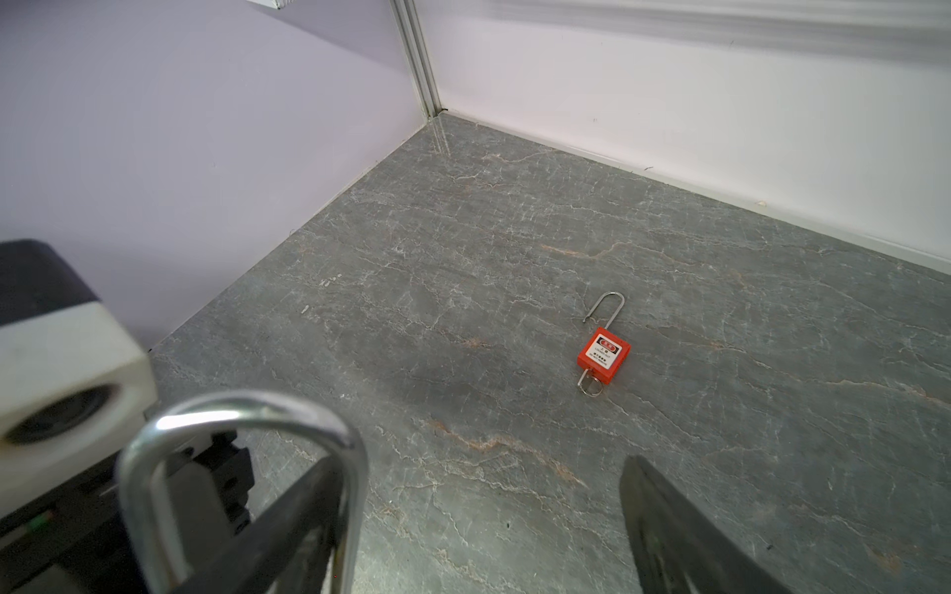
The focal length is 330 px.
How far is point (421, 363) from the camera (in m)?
0.42
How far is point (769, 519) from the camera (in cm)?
27.7
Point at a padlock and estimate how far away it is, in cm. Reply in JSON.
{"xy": [602, 355], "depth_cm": 35.8}
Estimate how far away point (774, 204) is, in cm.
44.5
